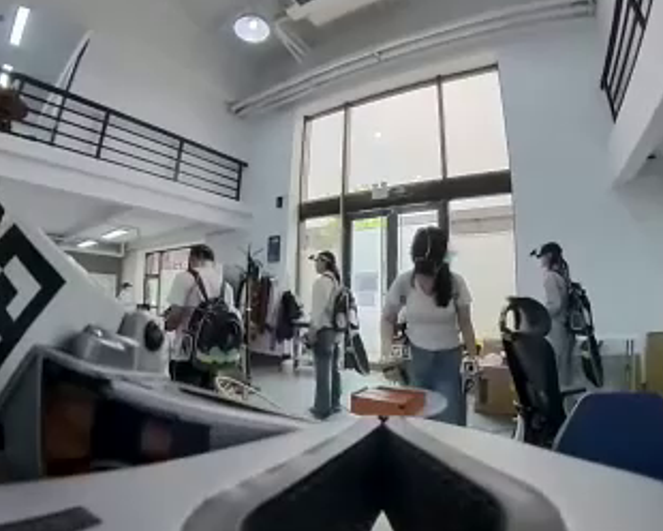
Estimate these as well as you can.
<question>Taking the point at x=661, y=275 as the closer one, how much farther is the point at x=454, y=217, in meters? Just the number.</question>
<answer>1.77</answer>
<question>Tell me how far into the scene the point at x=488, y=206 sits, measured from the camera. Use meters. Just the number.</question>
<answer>3.72</answer>
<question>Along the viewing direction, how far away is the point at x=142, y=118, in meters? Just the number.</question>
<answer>4.45</answer>
